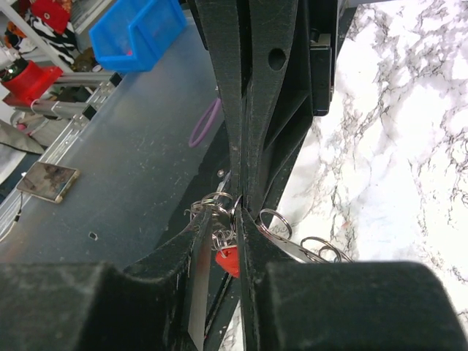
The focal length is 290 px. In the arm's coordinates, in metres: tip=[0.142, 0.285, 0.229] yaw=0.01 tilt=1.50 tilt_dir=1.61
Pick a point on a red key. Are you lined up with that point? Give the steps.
Red key: at (229, 262)
Spot straight below the gripper: (228, 220)
Offset right in the image ≈ -0.010 m
Offset up in the image ≈ -0.013 m
Image right, in the arm's axes = (cos(yaw), sin(yaw)) = (cos(0.01), sin(0.01)) = (1.000, 0.010)
Image up, in the arm's axes = (-sin(yaw), cos(yaw)) = (-0.010, 1.000)
Move = offset right × image right + offset up × image up = -0.010 × (1.000, 0.010) + (-0.013) × (-0.010, 1.000) = (-0.010, -0.013) m
Target = tip + move = (0.142, 0.285) + (-0.010, -0.013) = (0.132, 0.272) m
Length of the move = √((-0.010)² + (-0.013)²) = 0.016 m
Lined up (within 0.02 m)? 0.016 < 0.02, so yes
